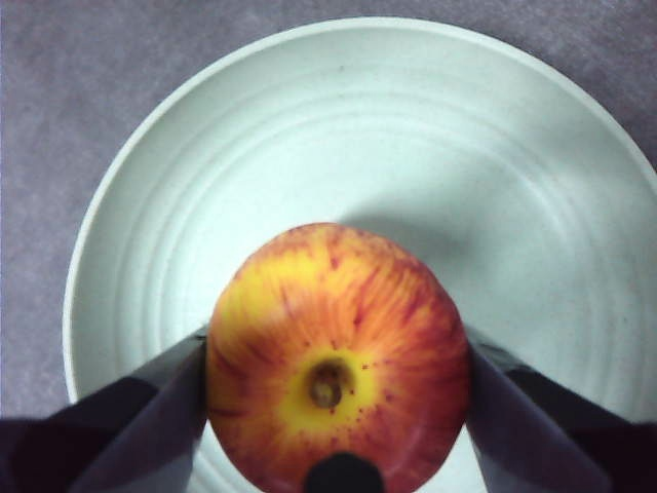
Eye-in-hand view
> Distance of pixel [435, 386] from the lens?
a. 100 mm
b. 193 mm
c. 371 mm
a.
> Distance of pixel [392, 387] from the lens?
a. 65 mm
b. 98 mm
b.
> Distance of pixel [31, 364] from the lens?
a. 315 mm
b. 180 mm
b.
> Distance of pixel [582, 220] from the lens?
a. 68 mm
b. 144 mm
b.
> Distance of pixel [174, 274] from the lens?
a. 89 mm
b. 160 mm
b.
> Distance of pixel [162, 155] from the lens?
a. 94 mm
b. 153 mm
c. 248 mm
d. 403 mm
b.
